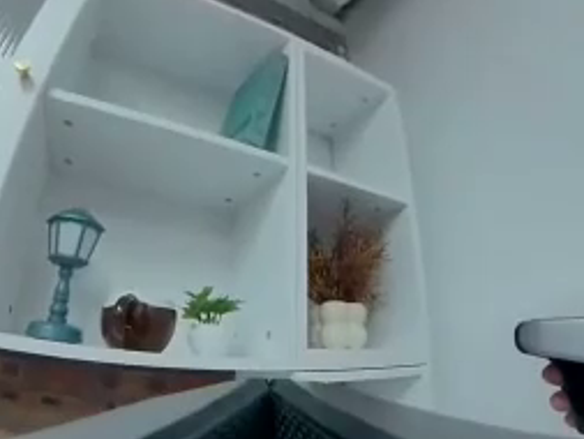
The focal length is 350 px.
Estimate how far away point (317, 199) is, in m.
0.667
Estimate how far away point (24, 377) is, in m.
0.527
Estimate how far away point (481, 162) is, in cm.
80.4
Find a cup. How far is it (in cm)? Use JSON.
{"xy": [141, 324], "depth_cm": 40.0}
